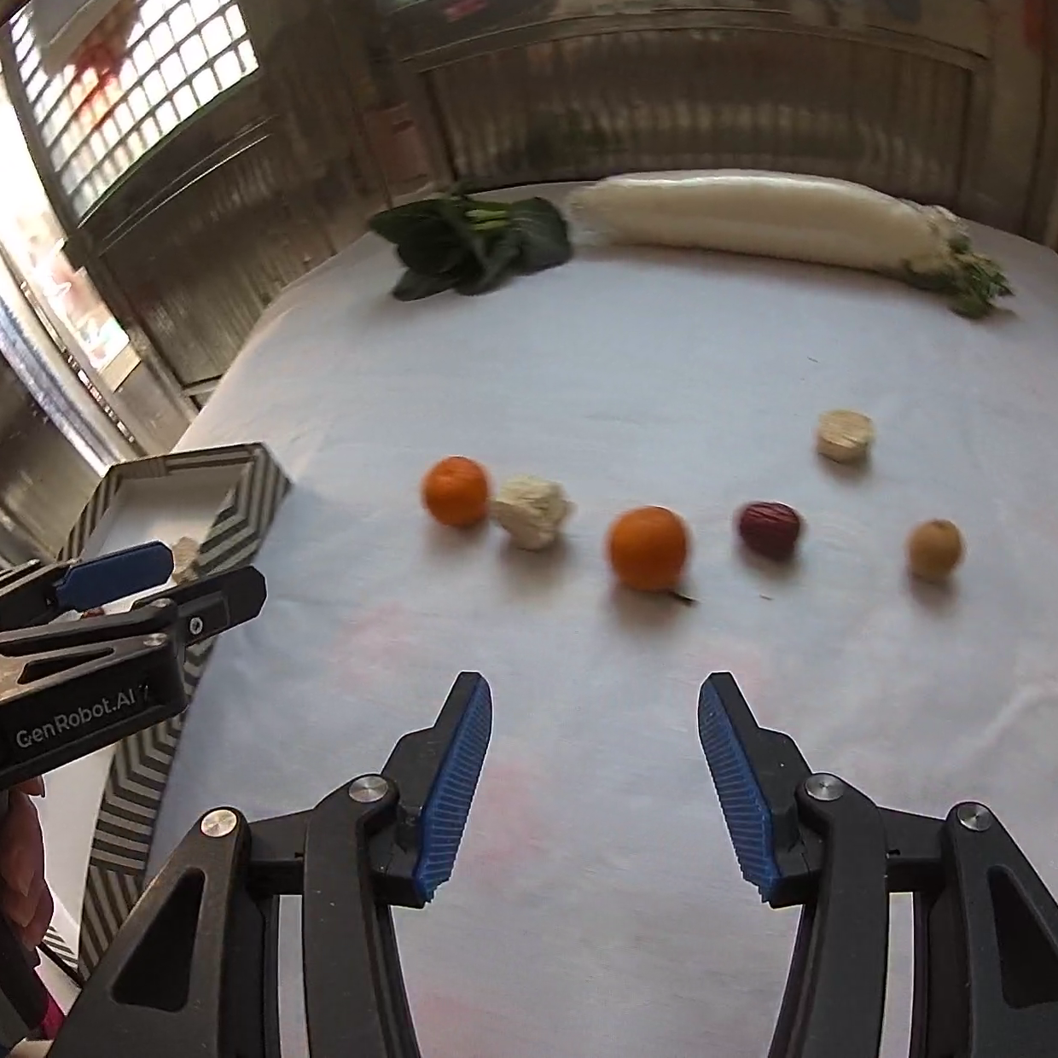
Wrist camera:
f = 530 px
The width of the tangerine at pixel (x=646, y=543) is 2.9cm.
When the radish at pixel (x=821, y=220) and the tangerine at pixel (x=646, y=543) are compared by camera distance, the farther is the radish.
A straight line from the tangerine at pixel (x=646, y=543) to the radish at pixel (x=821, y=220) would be 29.5cm long.
